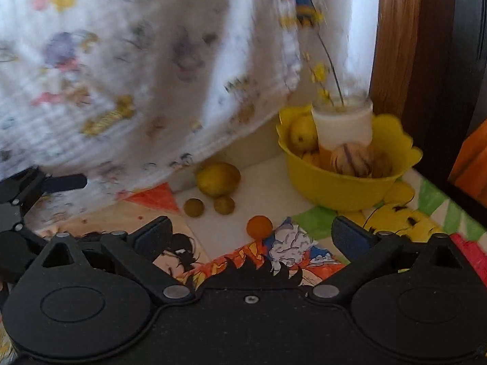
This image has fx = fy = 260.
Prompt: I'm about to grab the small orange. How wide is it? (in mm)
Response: Best guess: 34 millimeters.

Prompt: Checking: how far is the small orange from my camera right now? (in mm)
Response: About 318 millimeters from the camera.

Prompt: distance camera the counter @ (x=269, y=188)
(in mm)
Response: 399 millimeters, roughly.

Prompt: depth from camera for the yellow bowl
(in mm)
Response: Roughly 302 millimeters.

